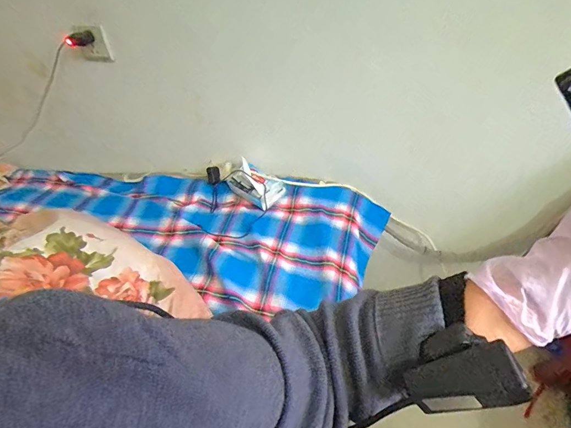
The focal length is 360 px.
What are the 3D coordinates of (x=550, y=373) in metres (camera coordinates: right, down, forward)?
(0.799, 0.481, 1.106)

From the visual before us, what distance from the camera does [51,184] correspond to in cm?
114.7

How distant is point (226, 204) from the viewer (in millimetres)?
1012

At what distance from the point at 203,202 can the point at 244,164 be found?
0.516 ft

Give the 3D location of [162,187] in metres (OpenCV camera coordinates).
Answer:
(-0.366, -0.080, 1.084)

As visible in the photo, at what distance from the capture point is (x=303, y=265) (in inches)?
33.12

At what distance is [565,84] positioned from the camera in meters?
0.256

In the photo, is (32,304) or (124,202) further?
(124,202)

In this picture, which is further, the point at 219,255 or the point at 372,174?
the point at 372,174

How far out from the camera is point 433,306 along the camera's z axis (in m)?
0.270

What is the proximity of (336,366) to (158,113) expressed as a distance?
41.73 inches

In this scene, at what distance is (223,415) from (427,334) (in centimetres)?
15.3

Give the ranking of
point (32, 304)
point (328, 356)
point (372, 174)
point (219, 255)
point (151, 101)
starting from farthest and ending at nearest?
point (151, 101)
point (372, 174)
point (219, 255)
point (328, 356)
point (32, 304)

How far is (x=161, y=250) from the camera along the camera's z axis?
0.917m

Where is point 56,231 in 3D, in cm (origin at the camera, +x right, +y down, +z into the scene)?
(-42.7, 3.4, 67.8)

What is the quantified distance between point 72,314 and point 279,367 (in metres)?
0.139

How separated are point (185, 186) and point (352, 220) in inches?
19.81

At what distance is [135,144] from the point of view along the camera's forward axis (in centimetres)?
123.6

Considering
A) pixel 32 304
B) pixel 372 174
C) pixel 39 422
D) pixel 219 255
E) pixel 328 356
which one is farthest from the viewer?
pixel 372 174

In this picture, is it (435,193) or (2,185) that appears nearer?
(435,193)

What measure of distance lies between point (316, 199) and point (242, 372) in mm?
765

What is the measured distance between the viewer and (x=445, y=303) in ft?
0.885

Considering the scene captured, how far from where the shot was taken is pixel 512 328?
0.833 feet
